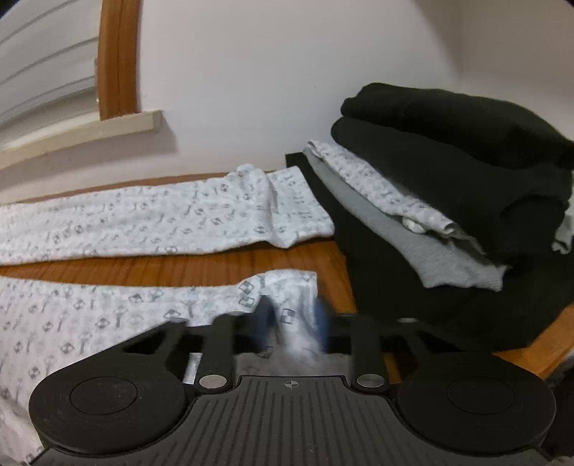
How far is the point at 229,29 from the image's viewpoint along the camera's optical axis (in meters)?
0.29

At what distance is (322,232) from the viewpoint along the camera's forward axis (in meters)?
0.24

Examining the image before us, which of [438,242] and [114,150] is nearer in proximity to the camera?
[438,242]

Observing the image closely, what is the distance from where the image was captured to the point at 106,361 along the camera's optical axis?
5.4 centimetres

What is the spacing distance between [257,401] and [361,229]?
19.9cm

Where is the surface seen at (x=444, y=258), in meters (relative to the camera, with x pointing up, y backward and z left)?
(-0.012, -0.171, -0.108)

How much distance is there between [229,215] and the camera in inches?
10.24

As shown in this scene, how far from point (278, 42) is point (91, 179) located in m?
0.37

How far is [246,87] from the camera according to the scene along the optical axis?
338mm

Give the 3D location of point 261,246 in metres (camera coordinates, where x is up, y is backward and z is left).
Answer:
(-0.003, -0.231, 0.029)

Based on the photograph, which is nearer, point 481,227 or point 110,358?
point 110,358

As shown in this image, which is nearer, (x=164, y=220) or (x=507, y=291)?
(x=507, y=291)

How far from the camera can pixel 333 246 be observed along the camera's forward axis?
0.23 meters

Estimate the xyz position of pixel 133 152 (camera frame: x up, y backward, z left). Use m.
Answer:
(0.143, -0.354, 0.256)

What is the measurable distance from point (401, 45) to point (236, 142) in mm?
313

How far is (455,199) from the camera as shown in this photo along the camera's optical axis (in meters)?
0.17

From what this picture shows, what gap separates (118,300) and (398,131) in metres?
0.29

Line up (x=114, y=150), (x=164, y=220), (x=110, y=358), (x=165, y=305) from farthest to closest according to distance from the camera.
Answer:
(x=114, y=150), (x=164, y=220), (x=165, y=305), (x=110, y=358)

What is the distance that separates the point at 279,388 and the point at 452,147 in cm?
21.7

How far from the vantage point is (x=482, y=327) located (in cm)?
13.6

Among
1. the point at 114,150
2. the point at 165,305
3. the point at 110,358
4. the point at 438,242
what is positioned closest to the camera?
the point at 110,358

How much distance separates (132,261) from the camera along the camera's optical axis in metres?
0.20

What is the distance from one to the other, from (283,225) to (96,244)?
0.19 m
